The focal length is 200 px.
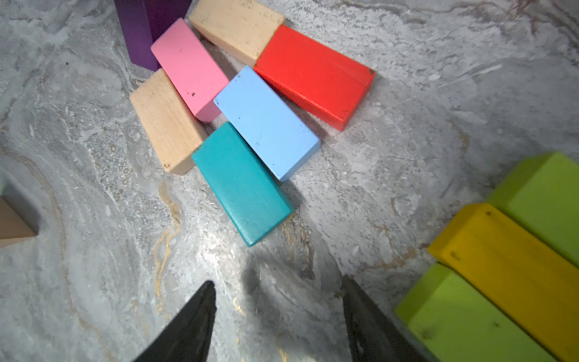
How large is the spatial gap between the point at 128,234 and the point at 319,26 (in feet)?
0.571

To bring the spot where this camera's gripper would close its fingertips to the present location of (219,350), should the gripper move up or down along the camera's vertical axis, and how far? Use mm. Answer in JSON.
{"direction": "down", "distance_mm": 38}

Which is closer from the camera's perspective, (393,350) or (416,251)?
(393,350)

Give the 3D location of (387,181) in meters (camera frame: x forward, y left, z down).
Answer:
(0.107, -0.057, 0.002)

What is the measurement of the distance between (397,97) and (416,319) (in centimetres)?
10.0

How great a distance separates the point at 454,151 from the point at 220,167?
12.1 cm

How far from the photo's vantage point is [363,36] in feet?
0.394

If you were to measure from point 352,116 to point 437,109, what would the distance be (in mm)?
43

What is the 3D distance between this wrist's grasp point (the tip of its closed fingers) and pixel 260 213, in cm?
3.6

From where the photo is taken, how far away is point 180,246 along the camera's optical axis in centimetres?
12.4

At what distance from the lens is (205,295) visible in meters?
0.084

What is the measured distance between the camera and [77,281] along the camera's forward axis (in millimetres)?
135

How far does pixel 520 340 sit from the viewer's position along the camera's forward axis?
0.076 m

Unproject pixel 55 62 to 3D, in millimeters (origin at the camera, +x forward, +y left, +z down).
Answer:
(167, 187, -88)

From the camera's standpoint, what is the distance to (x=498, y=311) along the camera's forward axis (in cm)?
7.9

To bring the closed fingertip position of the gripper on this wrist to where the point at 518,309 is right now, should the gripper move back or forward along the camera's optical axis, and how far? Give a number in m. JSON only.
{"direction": "back", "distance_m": 0.017}

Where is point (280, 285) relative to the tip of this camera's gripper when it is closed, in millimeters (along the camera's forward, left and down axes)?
(14, 1, 4)

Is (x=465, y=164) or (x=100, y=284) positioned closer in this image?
(x=465, y=164)

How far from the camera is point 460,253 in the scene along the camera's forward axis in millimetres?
84

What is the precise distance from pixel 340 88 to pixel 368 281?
3.63 inches

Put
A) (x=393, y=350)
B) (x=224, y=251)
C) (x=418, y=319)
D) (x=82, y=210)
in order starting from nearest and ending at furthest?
(x=393, y=350) → (x=418, y=319) → (x=224, y=251) → (x=82, y=210)

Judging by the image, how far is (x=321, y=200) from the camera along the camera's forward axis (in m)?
0.112

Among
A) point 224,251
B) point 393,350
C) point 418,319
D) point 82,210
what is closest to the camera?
point 393,350

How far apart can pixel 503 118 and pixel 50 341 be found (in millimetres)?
293

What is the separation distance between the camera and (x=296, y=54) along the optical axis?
0.111 m

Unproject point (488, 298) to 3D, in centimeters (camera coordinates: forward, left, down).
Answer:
(8.2, -8.4, 4.6)

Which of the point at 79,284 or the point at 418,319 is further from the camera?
the point at 79,284
